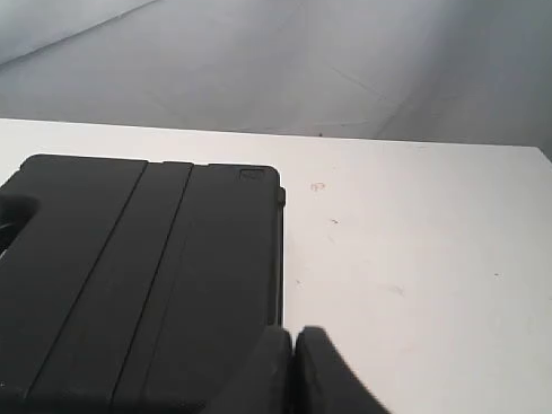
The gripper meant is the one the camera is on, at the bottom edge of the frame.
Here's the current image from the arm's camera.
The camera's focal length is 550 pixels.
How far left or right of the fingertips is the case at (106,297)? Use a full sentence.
I need to move sideways to line up with the case at (106,297), and the move is 10.3 cm to the left.
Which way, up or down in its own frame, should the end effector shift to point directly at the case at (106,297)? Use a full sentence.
In the gripper frame, the vertical direction toward the case at (106,297) is down.
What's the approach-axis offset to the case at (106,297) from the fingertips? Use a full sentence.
The forward offset of the case at (106,297) from the gripper's fingertips along the gripper's axis is 19.1 cm.
